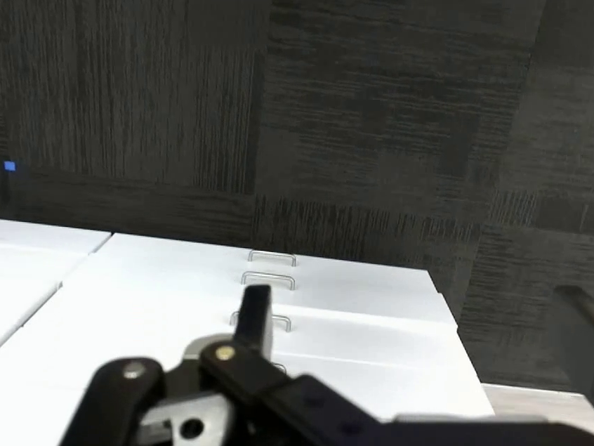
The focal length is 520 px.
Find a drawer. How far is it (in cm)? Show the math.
Position in the image: (170, 253)
Edges: (103, 246), (433, 285)
Size in the image = sqrt((433 - 103)**2 + (285 - 246)**2) = 332 px
Actual size ~ 75.4 cm
Distance = focal length * actual size / size in the image = 520 * 75.4 / 332 = 118.1 cm
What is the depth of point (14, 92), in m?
1.201
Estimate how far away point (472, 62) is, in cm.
118.8
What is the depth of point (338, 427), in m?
0.086
